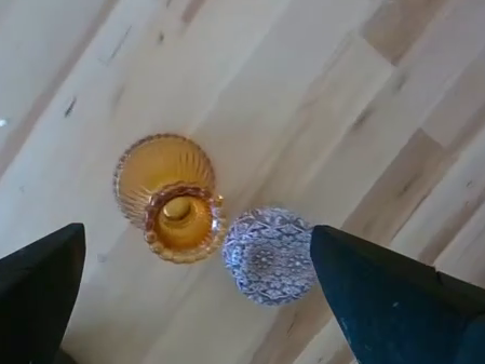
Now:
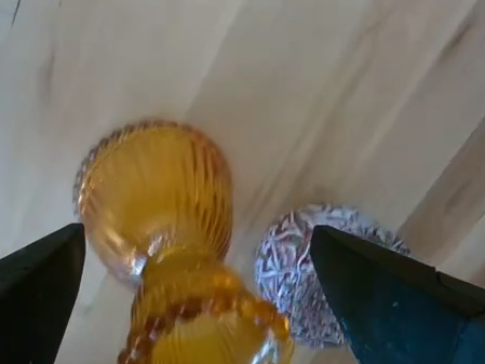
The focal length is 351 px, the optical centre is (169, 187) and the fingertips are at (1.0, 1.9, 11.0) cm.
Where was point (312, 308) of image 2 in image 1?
[255, 265]
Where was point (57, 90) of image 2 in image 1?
[120, 107]
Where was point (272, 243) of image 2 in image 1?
[235, 224]
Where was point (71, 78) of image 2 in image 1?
[130, 102]
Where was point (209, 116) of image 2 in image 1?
[207, 137]
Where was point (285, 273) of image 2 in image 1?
[239, 237]
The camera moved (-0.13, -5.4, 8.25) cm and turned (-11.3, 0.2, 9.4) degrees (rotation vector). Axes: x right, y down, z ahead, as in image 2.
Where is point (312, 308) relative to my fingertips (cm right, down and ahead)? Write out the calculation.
Match in image 1: (255, 265)
Lens distortion: small
Without the rotation = (255, 265) rotated by (11.3, -0.2, -9.4) degrees = (258, 180)
Shift in y = 180 - 308 = -128 px
Pixels from centre = 180 - 187 = -7 px
Depth = (focal length * move down - pixels from centre * move ahead) / shift = (351 * (-5.4) - (-7) * 8.25) / (-128) = (-1895.4 - (-57.75)) / (-128) = -1837.65 / (-128) = 14.4 cm
Right of the camera = (x - centre x) * depth / focal length = (312 - 169) * 14.4 / 351 = 5.9 cm
Down from the camera = (y - centre y) * depth / focal length = (308 - 187) * 14.4 / 351 = 5.0 cm
From the fingertips = (right, down, depth) - fingertips = (5.9, 5.0, 14.4) - (1.0, 1.9, 11.0) = (4.9, 3.1, 3.4) cm
If I closed now, would that point be between the fingertips? no
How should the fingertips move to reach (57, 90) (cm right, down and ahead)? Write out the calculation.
Match in image 1: (120, 107)
Lens distortion: small
Without the rotation = (120, 107) rotated by (11.3, -0.2, -9.4) degrees = (96, 40)
Shift in y = 40 - 90 = -50 px
Pixels from centre = 40 - 187 = -147 px
Depth = (focal length * move down - pixels from centre * move ahead) / shift = (351 * (-5.4) - (-147) * 8.25) / (-50) = (-1895.4 - (-1212.75)) / (-50) = -682.65 / (-50) = 13.7 cm
Right of the camera = (x - centre x) * depth / focal length = (57 - 169) * 13.7 / 351 = -4.4 cm
Down from the camera = (y - centre y) * depth / focal length = (90 - 187) * 13.7 / 351 = -3.8 cm
From the fingertips = (right, down, depth) - fingertips = (-4.4, -3.8, 13.7) - (1.0, 1.9, 11.0) = (-5.4, -5.7, 2.7) cm
If I closed now, would that point be between the fingertips? no
